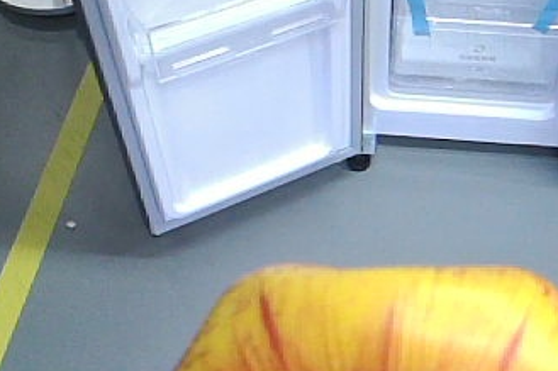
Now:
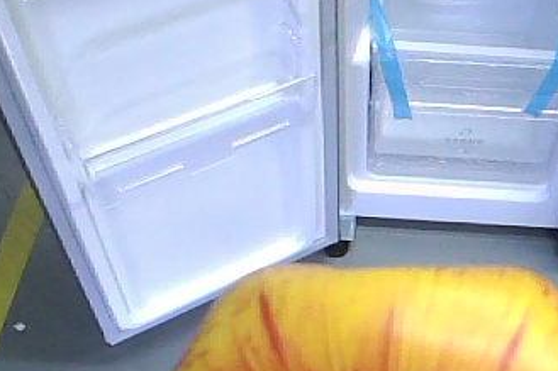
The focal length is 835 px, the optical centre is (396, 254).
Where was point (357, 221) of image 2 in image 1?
[377, 138]
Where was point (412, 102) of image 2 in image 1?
[430, 17]
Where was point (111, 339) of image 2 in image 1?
[156, 230]
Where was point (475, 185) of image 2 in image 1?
[488, 104]
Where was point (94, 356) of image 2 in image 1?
[138, 249]
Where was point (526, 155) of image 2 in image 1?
[535, 75]
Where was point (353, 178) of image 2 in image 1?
[375, 96]
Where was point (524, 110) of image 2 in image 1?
[534, 26]
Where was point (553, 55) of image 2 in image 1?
out of view
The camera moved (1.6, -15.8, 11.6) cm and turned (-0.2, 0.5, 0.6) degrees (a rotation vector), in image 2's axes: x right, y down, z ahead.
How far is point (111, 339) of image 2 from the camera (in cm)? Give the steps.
In image 1: (156, 230)
Lens distortion: small
Without the rotation = (156, 230) rotated by (0.2, -0.5, -0.6) degrees = (148, 230)
Parallax in y = 230 - 339 = -109 px
Pixels from centre = 230 - 254 = -24 px
Depth = (focal length * move down - pixels from centre * move ahead) / parallax = (835 * (-15.8) - (-24) * 11.6) / (-109) = (-13193 - (-278.4)) / (-109) = -12914.6 / (-109) = 118.5 cm
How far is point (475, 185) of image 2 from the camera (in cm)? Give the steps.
In image 1: (488, 104)
Lens distortion: small
Without the rotation = (488, 104) rotated by (0.2, -0.5, -0.6) degrees = (479, 100)
Parallax in y = 100 - 185 = -85 px
Pixels from centre = 100 - 254 = -154 px
Depth = (focal length * move down - pixels from centre * move ahead) / parallax = (835 * (-15.8) - (-154) * 11.6) / (-85) = (-13193 - (-1786.4)) / (-85) = -11406.6 / (-85) = 134.2 cm
